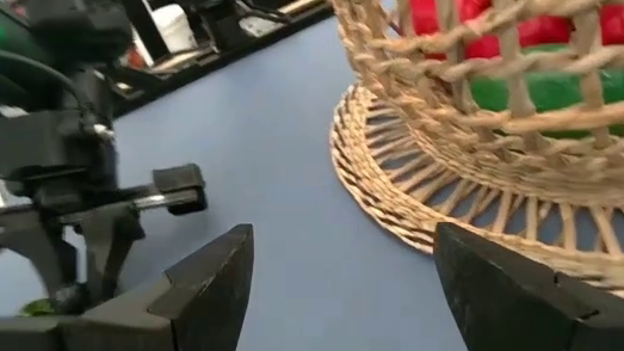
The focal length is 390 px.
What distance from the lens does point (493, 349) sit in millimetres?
79

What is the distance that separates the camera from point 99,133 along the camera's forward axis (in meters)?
0.240

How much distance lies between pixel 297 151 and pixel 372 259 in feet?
0.467

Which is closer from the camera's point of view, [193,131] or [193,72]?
[193,131]

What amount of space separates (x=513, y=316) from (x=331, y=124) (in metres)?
0.297

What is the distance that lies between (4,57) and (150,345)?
0.250 m

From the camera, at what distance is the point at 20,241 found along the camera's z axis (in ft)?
0.786

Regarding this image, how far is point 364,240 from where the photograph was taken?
9.49 inches

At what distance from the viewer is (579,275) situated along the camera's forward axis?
17.3 cm

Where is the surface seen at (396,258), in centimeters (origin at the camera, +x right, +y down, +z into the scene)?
(4.9, 4.8, 22.4)

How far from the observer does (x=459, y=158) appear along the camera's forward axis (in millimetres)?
260

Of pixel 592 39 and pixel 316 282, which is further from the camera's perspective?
pixel 316 282

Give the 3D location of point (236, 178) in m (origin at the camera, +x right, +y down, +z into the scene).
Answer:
(-0.066, 0.003, 0.338)

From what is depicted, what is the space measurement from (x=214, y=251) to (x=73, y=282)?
0.719 feet

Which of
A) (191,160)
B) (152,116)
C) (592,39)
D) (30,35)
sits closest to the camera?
(592,39)

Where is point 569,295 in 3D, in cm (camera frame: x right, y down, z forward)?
(4.3, 2.0, 6.4)

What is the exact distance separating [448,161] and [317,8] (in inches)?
17.14

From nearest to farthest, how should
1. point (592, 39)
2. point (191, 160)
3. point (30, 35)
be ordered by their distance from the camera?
point (592, 39)
point (30, 35)
point (191, 160)

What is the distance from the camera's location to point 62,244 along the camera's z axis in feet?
0.825

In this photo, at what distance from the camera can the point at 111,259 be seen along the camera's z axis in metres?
0.256

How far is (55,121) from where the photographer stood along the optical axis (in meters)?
0.220

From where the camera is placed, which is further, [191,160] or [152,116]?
[152,116]

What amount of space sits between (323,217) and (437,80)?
0.125 meters
